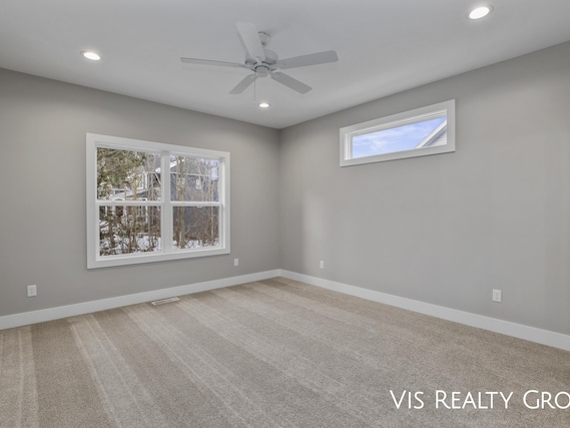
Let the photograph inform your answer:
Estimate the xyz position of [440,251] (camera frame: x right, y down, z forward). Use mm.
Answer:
(1835, 437, 3520)

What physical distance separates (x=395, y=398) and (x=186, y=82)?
147 inches

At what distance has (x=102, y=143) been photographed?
3.94 m

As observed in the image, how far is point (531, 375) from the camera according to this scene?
7.43ft

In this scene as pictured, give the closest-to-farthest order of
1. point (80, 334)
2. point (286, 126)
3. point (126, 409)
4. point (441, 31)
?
point (126, 409) < point (441, 31) < point (80, 334) < point (286, 126)

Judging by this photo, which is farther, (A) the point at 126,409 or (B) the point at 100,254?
(B) the point at 100,254

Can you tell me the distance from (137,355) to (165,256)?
1867 millimetres

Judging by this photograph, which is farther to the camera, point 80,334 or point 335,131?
point 335,131

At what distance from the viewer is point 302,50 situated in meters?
2.87

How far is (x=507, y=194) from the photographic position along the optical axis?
9.86ft

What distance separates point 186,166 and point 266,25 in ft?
9.15

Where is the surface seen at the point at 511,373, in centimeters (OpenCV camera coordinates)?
(176, 124, 230)

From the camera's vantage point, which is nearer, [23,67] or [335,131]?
[23,67]

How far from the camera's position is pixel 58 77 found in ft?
11.6

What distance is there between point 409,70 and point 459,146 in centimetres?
101

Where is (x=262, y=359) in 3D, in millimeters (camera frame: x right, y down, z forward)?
(-185, 1246, 2616)

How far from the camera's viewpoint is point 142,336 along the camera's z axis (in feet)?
10.2

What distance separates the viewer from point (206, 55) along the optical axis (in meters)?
3.00

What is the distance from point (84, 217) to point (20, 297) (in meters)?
1.05

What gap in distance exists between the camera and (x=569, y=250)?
2.65 m

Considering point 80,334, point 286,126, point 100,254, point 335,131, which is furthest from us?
point 286,126

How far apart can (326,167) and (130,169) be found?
2856 mm

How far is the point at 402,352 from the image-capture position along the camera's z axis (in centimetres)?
268
